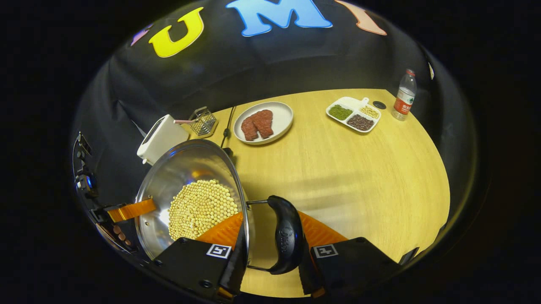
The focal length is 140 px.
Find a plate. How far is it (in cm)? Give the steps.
Pixel: (281, 114)
Edges: (234, 134), (293, 113)
Apparent size = √((293 - 234)² + (134 - 113)²) = 63 px
Real size ≈ 21.0 cm
Distance = focal length × real size / apparent size = 140 × 21.0 / 63 = 46.7 cm
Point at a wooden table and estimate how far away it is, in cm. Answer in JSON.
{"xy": [359, 177], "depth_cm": 25.1}
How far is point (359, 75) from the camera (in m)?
0.402
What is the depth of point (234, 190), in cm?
17.9
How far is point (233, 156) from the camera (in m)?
0.399
